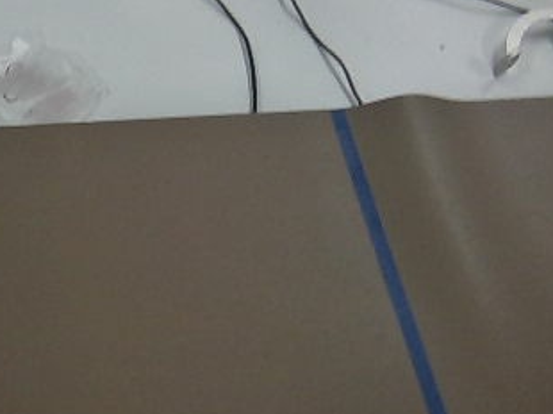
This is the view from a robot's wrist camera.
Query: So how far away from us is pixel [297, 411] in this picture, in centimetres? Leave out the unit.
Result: 42.0
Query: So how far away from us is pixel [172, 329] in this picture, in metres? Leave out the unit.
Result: 0.427
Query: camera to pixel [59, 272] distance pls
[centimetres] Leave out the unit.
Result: 43.0
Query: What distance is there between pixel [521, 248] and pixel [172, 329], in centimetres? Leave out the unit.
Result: 20.2
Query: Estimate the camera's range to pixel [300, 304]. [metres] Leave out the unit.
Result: 0.445
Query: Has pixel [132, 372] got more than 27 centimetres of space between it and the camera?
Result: Yes
